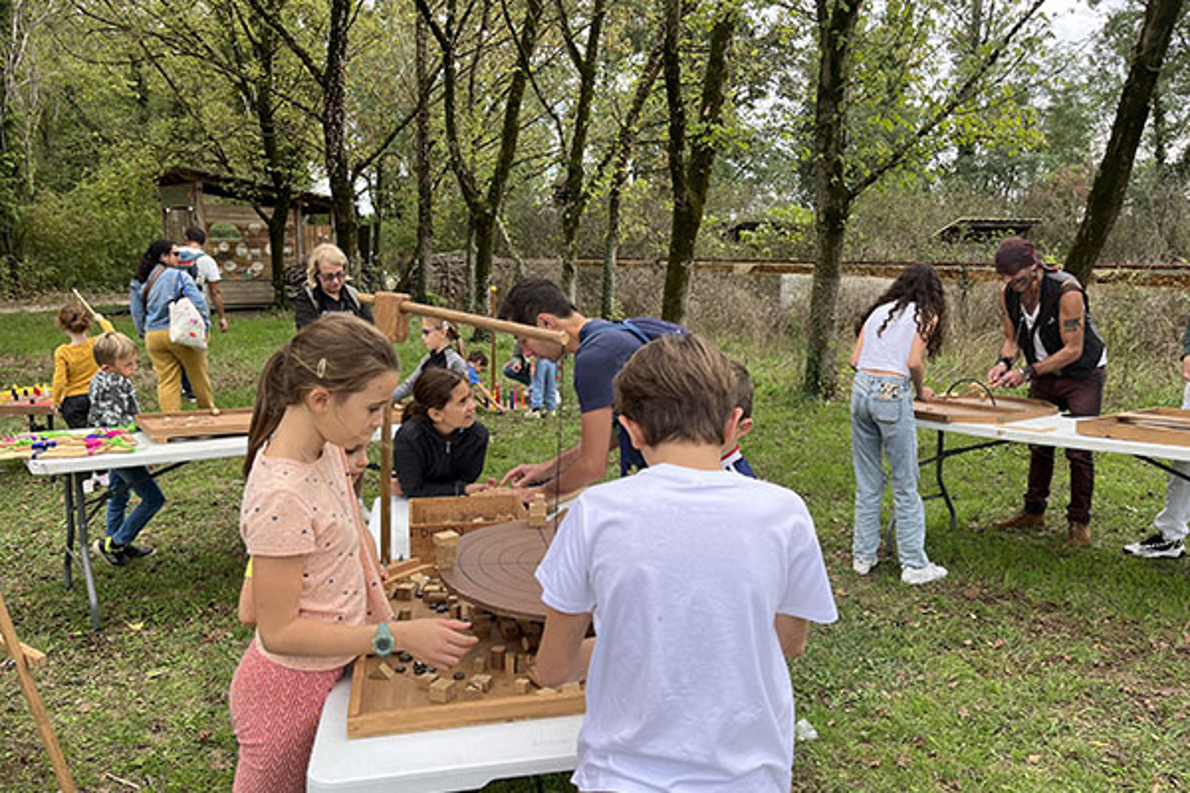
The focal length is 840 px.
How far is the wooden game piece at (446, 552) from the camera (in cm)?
258.8
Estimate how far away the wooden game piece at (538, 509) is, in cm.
295.7
